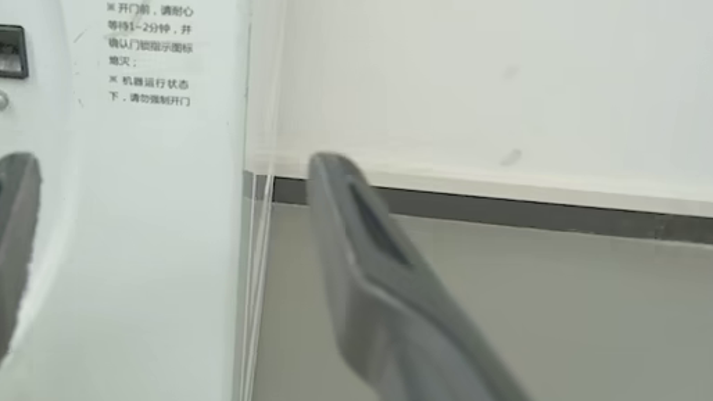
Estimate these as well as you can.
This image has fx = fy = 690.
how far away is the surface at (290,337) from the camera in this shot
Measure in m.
The surface at (290,337) sits about 0.802 metres away.

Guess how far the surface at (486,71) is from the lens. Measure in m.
It's roughly 0.876 metres from the lens.

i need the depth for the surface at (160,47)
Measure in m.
Roughly 0.222 metres.

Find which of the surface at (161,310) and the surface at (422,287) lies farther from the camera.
That would be the surface at (161,310).

